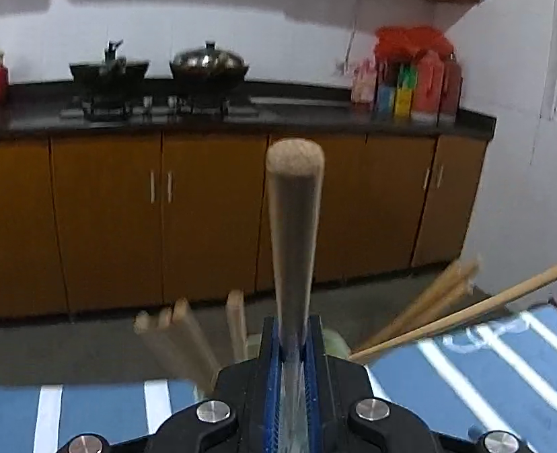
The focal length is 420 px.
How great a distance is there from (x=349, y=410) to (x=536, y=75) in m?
2.029

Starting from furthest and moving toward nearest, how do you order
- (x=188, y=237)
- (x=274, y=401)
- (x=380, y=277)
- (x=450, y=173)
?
1. (x=380, y=277)
2. (x=450, y=173)
3. (x=188, y=237)
4. (x=274, y=401)

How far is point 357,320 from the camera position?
168.2cm

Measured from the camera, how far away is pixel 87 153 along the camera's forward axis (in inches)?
48.52

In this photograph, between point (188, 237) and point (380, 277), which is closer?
point (188, 237)

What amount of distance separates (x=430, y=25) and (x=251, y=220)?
162.3cm

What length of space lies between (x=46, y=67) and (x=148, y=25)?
49.2 cm

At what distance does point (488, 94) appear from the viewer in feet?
6.048

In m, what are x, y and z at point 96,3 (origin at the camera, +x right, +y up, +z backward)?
(-0.797, 0.963, -1.489)

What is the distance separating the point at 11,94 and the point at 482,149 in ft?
7.335

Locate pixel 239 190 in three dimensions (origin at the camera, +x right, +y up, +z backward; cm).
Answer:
(-14.2, 13.1, -149.5)

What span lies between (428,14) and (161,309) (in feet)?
6.970

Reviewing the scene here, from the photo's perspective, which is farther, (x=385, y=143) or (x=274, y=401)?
(x=385, y=143)

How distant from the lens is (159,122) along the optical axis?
1.298 m

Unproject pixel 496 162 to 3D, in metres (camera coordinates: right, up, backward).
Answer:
(1.080, 0.319, -1.850)

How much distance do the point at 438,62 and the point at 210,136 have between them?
1.192m

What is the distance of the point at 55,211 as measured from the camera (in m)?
1.260

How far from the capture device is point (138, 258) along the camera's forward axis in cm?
145.5

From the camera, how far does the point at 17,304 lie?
1.321 metres

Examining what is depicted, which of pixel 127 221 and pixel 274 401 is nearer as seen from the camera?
pixel 274 401

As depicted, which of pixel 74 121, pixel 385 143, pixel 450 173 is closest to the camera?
pixel 74 121

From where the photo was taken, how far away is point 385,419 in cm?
7.3

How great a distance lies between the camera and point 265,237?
5.305ft
